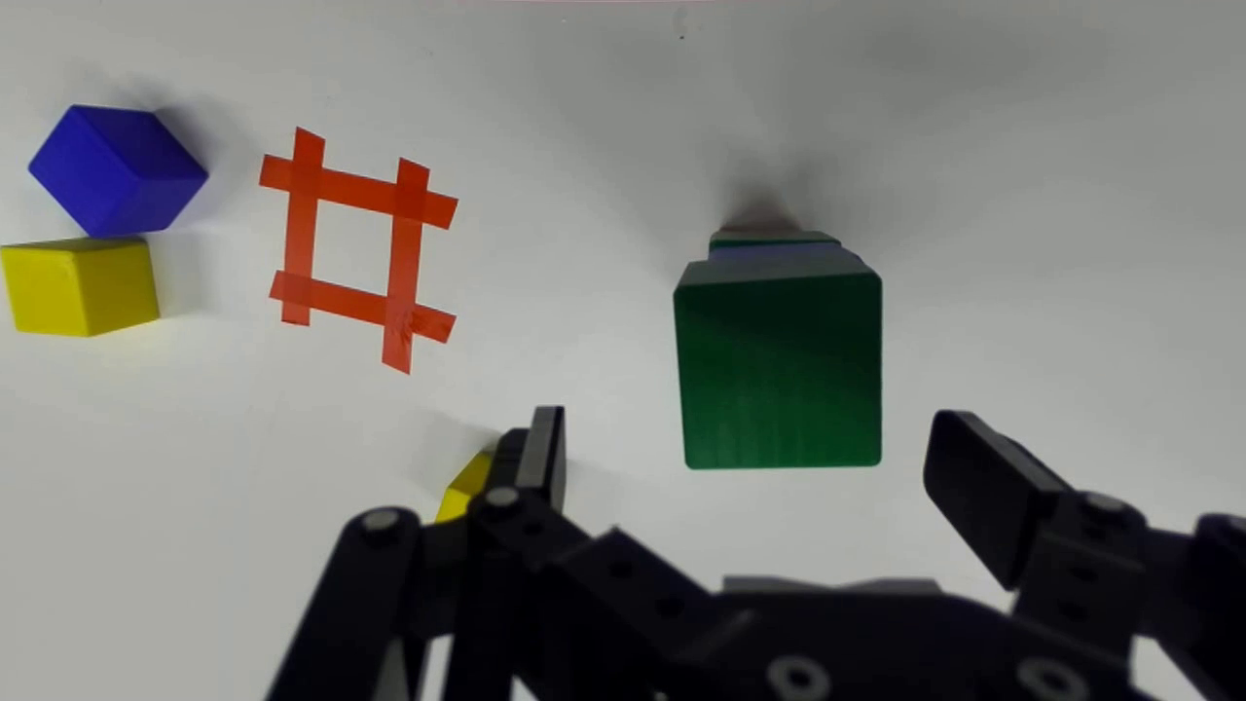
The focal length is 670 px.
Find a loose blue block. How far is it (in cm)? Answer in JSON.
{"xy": [116, 173], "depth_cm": 34.9}
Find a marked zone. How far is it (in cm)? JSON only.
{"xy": [357, 250], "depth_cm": 39.2}
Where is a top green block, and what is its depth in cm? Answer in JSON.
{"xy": [779, 370], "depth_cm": 16.4}
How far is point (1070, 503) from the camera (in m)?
0.11
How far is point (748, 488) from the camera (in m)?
0.39
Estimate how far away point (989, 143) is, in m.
0.33
